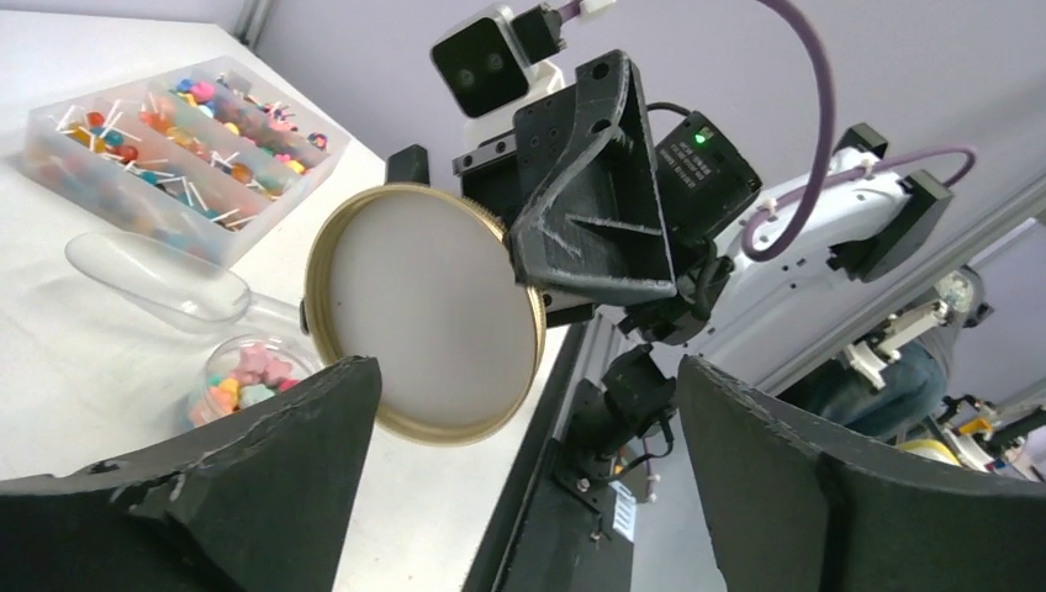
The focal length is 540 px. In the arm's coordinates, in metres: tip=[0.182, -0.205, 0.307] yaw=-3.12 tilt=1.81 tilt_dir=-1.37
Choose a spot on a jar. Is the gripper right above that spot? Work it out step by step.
Jar: pixel (202, 397)
Spot straight below the gripper: below the picture
Offset right in the picture ≈ -0.081 m
Offset up in the picture ≈ 0.144 m
Picture right, in the arm's axes = (cos(yaw), sin(yaw)) = (cos(-3.12), sin(-3.12)) = (-1.000, -0.022)
Picture up, in the arm's axes = (-sin(yaw), cos(yaw)) = (0.022, -1.000)
Move = offset right × picture right + offset up × picture up = -0.081 × (-1.000, -0.022) + 0.144 × (0.022, -1.000) = (0.084, -0.142) m
Target = tip + move = (0.182, -0.205) + (0.084, -0.142) = (0.266, -0.347) m
Distance to move = √(0.084² + (-0.142)²) = 0.165 m
Lined up (within 0.02 m)? 0.165 ≥ 0.02, so no
